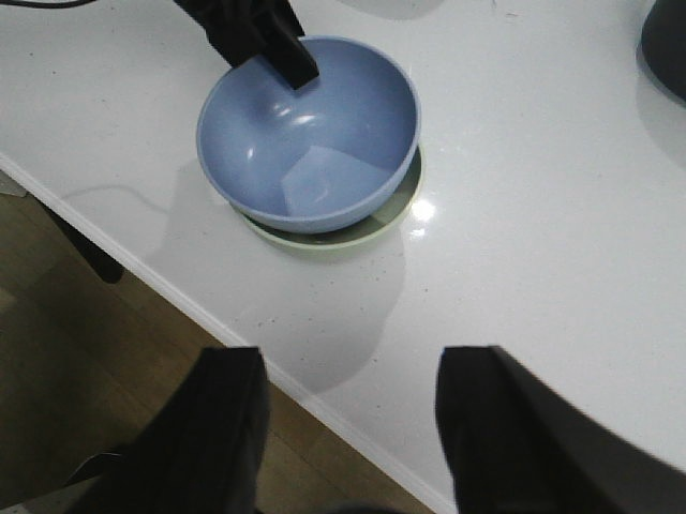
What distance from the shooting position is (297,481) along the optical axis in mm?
985

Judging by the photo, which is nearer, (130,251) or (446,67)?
(130,251)

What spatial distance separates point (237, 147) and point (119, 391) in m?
0.893

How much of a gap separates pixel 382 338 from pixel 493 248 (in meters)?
0.107

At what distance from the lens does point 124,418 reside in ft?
3.458

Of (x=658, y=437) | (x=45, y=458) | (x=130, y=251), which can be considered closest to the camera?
(x=658, y=437)

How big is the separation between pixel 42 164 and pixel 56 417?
0.819 metres

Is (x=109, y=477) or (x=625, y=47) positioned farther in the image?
(x=625, y=47)

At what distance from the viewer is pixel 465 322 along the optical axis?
355 mm

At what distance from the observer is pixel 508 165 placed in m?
0.417

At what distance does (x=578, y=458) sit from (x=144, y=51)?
507 millimetres

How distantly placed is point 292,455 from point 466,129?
78.0 cm

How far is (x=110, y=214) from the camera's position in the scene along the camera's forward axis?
1.318ft

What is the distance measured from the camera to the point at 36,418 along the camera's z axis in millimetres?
1057

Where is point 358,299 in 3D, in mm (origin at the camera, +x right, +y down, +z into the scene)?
(13, 38, 364)

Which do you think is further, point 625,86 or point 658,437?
point 625,86

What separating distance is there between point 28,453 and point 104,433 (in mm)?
145

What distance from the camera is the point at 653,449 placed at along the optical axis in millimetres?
314

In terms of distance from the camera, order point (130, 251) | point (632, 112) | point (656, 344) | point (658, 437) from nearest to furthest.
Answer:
point (658, 437), point (656, 344), point (130, 251), point (632, 112)

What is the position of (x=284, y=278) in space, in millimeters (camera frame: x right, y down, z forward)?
(-39, 24, 373)

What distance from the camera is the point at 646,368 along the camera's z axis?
33.8cm

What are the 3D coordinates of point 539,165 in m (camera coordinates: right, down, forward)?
(0.157, -0.062, 0.417)

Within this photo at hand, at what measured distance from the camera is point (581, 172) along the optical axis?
41.3 cm
